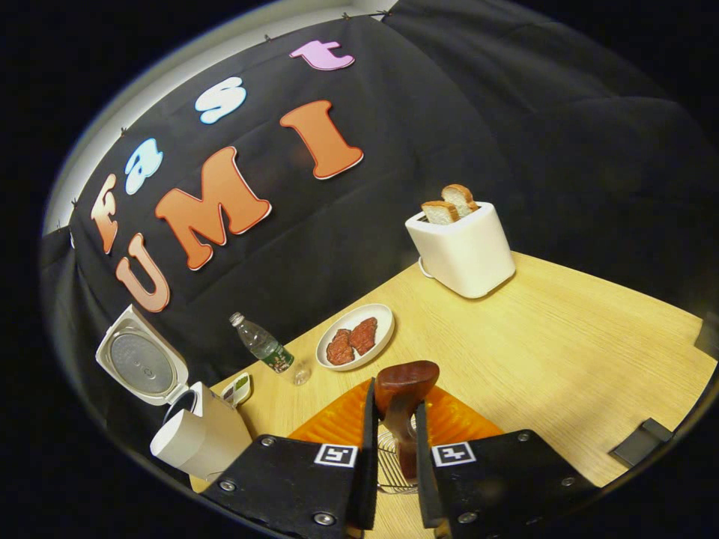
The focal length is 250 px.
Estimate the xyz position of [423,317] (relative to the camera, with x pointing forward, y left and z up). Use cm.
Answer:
(45.3, -12.5, -10.9)

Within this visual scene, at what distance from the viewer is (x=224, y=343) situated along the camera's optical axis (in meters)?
0.724

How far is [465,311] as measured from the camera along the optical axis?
39.5 cm

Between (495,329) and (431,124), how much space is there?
27.67 inches

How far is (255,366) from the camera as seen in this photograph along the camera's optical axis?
2.251 ft

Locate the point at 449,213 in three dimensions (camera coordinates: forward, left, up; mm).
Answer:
(353, -142, 103)

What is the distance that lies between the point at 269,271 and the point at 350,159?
17.21 inches

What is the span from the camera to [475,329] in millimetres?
345

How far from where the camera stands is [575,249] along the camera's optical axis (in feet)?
1.817

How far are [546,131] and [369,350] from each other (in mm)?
806

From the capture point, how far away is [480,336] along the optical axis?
0.324 metres

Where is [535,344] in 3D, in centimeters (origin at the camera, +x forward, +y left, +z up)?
(24.4, -23.4, -11.7)

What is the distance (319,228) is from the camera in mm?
671

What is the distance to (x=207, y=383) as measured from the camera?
2.562 ft

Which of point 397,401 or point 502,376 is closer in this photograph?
point 397,401

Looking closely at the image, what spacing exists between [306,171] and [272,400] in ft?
2.234

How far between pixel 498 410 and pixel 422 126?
82.1cm

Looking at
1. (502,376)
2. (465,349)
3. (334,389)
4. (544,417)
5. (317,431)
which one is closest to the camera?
(317,431)

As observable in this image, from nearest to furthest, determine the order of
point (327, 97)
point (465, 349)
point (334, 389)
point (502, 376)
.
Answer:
point (502, 376), point (465, 349), point (334, 389), point (327, 97)

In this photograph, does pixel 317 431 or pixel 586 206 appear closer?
pixel 317 431

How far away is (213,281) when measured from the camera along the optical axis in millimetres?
656

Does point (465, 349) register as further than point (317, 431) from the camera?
Yes

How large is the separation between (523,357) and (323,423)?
28.4 cm
